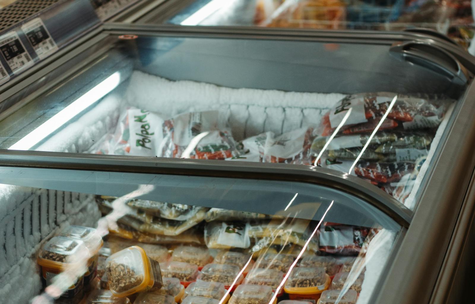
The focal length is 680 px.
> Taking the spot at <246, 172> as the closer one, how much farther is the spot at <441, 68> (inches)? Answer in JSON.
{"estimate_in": 15.4}
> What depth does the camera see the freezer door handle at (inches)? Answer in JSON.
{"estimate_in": 60.4}
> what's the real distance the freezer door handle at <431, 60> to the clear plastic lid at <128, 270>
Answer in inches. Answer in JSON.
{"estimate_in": 32.7}
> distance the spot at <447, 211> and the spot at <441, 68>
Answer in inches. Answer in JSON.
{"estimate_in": 21.9}
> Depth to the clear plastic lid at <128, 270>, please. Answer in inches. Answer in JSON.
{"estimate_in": 45.5}
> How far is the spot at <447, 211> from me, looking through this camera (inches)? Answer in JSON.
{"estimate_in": 41.2}
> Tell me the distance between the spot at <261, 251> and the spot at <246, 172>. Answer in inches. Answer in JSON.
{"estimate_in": 6.2}
